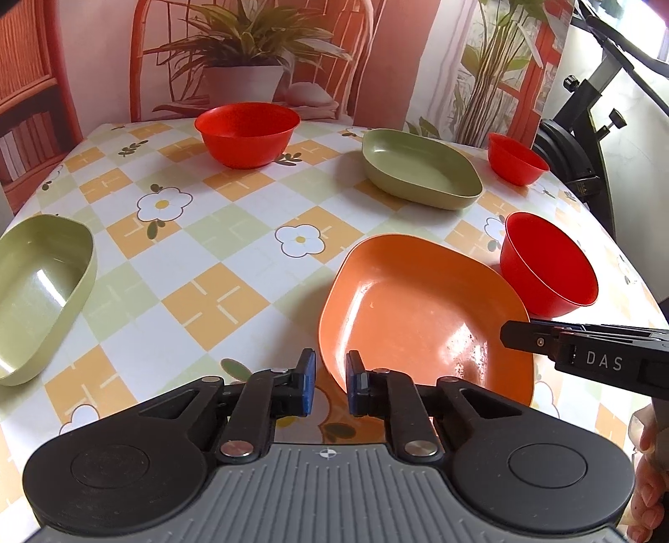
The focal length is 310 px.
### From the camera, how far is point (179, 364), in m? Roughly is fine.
approximately 0.18 m

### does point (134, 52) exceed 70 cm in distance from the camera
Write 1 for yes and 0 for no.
0

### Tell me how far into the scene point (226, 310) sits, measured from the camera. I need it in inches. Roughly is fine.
approximately 8 in

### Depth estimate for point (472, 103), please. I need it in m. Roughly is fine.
approximately 0.57 m

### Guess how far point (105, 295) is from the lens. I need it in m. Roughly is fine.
approximately 0.19 m

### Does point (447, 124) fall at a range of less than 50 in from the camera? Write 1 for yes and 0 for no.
1

